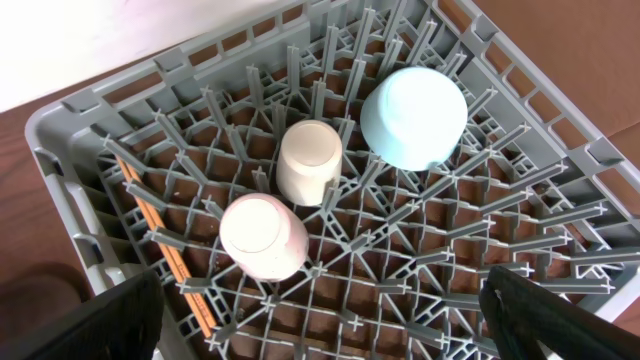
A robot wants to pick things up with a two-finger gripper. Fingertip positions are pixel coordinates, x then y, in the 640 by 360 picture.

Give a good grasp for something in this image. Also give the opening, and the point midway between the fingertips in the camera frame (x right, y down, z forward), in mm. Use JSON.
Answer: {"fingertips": [[529, 227], [540, 258]], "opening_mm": 36, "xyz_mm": [254, 75, 375]}

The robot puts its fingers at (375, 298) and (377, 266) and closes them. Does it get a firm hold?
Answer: No

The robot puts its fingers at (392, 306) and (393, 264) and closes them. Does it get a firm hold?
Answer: Yes

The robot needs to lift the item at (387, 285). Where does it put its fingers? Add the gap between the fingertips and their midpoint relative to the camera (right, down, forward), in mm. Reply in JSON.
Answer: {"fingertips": [[390, 262], [394, 308]], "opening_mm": 48, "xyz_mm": [82, 117, 354]}

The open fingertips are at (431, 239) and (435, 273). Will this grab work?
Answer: Yes

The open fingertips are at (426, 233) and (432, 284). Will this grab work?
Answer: Yes

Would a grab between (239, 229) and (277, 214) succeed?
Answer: No

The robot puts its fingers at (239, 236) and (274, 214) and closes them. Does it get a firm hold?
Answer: No

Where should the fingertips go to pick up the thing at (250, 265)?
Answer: [[226, 269], [305, 209]]

